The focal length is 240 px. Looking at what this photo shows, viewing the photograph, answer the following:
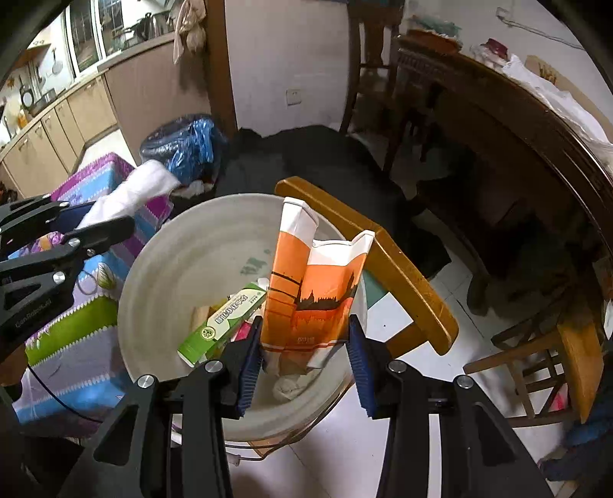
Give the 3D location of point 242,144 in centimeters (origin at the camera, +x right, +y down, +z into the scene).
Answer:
(-29.3, -54.3, 97.2)

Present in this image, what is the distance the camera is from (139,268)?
21.5cm

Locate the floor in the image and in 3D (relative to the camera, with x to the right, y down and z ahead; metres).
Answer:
(454, 277), at (0.631, 0.067, 0.858)

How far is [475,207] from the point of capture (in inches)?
29.60

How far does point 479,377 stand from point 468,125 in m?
0.842

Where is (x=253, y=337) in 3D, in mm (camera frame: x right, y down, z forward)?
(-23, 33, 98)

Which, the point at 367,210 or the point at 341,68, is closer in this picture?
the point at 367,210

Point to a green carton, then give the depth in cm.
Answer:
(222, 326), 31.1 cm

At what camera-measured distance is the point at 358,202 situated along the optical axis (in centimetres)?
80.6

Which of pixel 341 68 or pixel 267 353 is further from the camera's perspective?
pixel 341 68

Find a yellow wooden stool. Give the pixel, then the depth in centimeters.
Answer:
(383,261), 23.6 centimeters

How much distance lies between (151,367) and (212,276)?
17.8 centimetres

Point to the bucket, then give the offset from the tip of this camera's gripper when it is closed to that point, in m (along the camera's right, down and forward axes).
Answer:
(161,276), offset (-0.179, -0.018, 0.123)

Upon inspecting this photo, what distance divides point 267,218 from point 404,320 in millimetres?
674

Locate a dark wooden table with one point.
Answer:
[517,126]

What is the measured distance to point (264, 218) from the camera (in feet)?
0.928

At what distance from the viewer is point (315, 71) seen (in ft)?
3.029

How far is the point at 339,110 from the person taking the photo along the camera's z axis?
120.2 centimetres

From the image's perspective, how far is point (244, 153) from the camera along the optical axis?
928 mm

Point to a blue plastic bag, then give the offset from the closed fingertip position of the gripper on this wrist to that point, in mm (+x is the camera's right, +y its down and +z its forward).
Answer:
[184, 149], offset (-489, -484, 651)

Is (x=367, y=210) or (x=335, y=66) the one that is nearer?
(x=367, y=210)

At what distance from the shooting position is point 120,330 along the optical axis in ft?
0.572

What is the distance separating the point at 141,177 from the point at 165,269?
0.508ft
